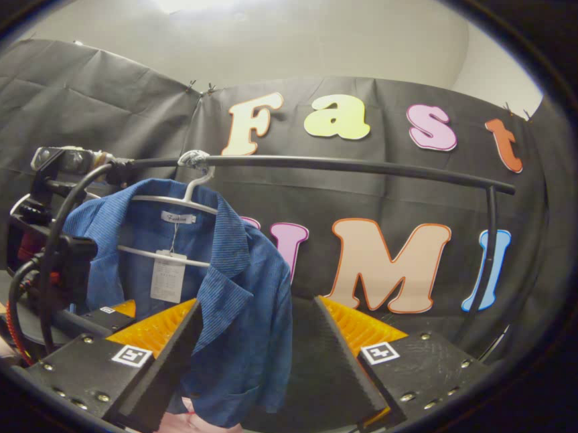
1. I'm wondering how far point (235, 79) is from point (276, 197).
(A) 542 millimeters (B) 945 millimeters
B
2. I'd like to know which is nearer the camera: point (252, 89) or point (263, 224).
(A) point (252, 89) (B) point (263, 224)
B
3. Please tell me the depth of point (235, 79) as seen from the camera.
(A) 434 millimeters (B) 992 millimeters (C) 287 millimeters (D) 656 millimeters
B
